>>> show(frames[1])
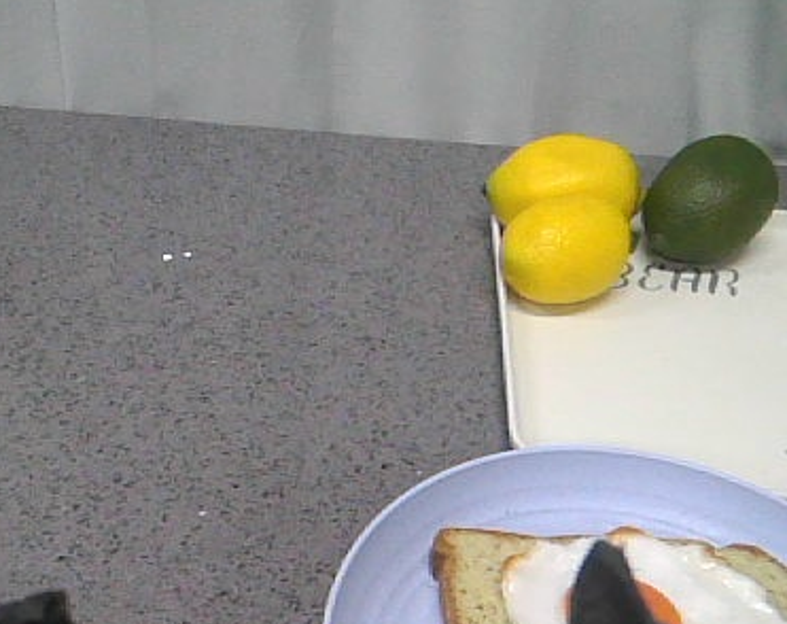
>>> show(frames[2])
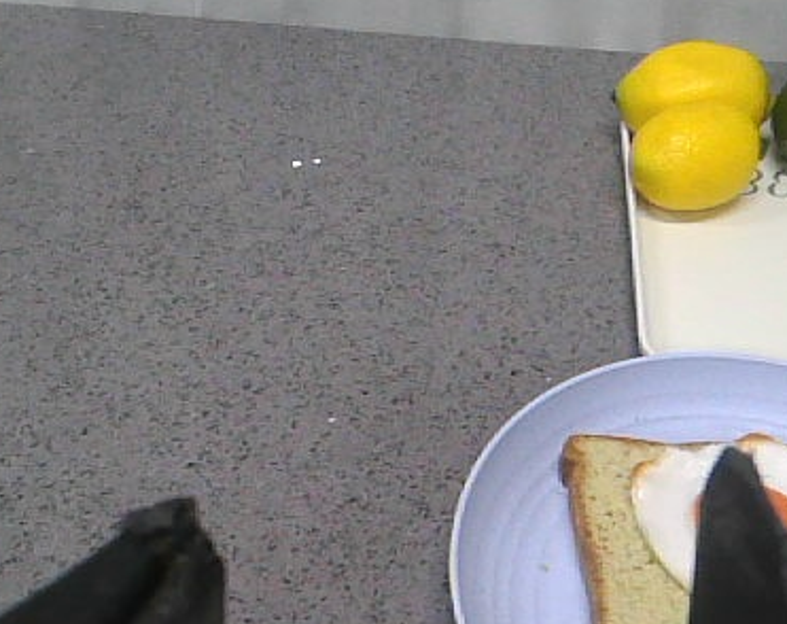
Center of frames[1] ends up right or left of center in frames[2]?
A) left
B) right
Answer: B
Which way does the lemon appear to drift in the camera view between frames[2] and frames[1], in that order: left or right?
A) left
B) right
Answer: A
